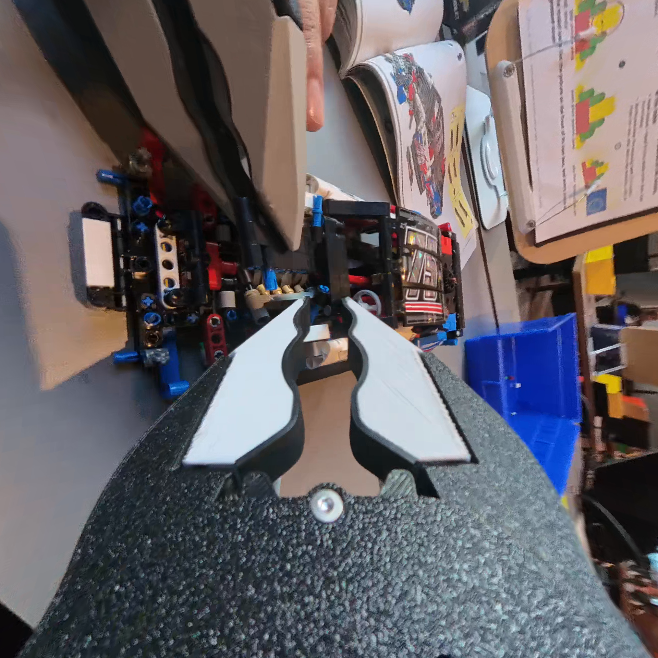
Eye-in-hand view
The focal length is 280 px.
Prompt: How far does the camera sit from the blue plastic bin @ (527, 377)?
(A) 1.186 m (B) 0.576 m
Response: B

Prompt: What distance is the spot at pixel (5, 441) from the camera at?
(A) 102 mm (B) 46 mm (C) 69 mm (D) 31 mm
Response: A

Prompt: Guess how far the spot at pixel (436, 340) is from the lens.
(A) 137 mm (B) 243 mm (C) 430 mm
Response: B

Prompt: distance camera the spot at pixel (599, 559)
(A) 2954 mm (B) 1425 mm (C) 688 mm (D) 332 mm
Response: C

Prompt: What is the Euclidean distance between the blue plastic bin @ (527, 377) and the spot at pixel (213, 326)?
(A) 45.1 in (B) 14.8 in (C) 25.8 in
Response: C

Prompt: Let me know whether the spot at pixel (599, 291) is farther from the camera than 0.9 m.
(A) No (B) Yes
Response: B

